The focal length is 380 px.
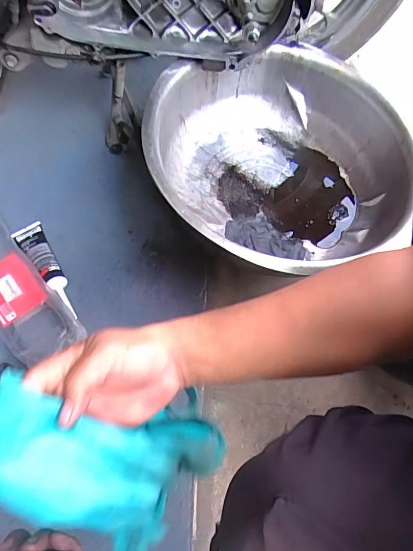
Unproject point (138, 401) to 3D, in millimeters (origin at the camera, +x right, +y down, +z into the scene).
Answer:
(-57, 105, 307)

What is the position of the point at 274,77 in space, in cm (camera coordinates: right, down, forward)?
(13.8, -39.7, 79.2)

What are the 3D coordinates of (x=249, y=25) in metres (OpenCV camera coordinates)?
(0.065, -0.371, 0.591)

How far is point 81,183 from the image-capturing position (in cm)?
85.1

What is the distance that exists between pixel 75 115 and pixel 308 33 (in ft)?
1.74

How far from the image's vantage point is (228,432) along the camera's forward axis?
0.61 meters

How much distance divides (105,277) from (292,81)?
0.55 m

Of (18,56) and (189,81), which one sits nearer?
(18,56)

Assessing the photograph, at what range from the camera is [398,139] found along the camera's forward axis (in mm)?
720

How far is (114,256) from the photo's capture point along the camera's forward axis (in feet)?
2.46

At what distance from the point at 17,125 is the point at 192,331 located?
777 millimetres

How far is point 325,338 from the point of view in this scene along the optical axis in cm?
31.3

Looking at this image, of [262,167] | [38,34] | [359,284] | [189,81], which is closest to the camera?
[359,284]

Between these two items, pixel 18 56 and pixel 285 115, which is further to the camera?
pixel 285 115

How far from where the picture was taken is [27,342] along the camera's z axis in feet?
2.12

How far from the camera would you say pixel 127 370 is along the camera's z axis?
0.29 meters

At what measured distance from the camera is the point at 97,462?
0.877 feet

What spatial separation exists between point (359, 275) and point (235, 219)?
0.46 metres

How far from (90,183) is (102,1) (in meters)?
0.33

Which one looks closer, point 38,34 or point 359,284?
point 359,284

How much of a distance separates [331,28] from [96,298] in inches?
27.44

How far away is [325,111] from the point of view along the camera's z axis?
815 millimetres

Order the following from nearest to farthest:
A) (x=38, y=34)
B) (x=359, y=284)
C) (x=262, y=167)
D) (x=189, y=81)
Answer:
(x=359, y=284), (x=38, y=34), (x=189, y=81), (x=262, y=167)
